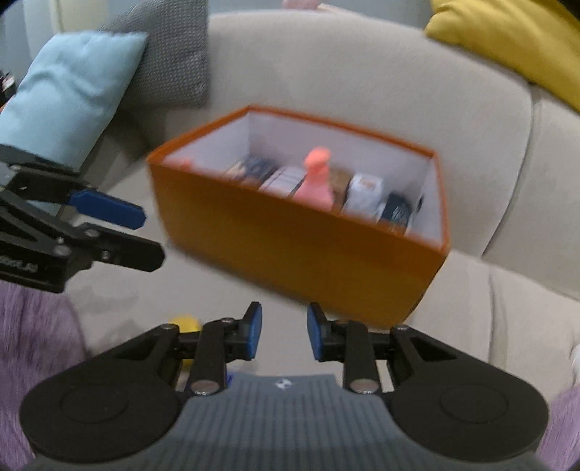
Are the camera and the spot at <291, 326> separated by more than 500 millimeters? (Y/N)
N
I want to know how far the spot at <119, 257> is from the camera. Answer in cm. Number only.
12.0
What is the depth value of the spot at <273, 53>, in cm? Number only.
34.6
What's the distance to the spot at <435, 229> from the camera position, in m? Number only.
0.221
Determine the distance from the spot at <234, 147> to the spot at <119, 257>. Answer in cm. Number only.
32.1
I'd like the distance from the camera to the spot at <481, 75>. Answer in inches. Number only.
9.6
